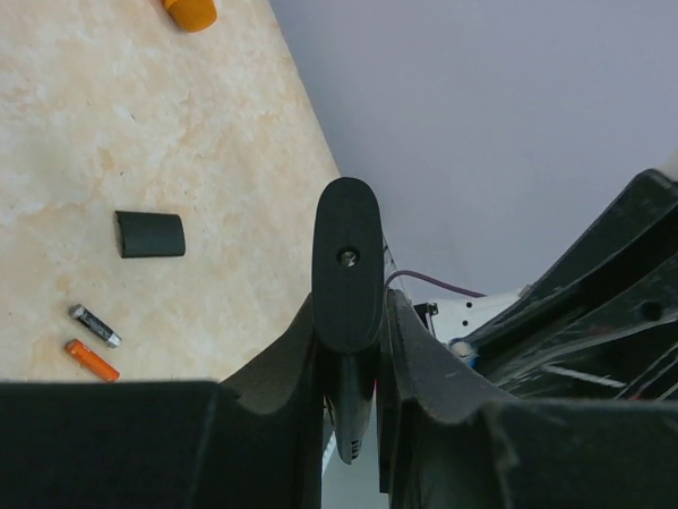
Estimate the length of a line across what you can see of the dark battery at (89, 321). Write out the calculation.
Actual span ≈ 4.3 cm
Edges: (72, 307), (119, 344)
Apparent span = sqrt((119 - 72)^2 + (344 - 307)^2) = 60 px
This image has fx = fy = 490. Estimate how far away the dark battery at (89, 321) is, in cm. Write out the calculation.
Distance from the camera = focal length * actual span / apparent span = 490 * 4.3 / 60 = 35.1 cm
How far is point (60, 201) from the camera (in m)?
0.36
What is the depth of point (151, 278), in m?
0.41
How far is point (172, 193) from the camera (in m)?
0.46
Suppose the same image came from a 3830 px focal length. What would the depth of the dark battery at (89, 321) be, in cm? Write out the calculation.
Distance from the camera = focal length * actual span / apparent span = 3830 * 4.3 / 60 = 274.5 cm
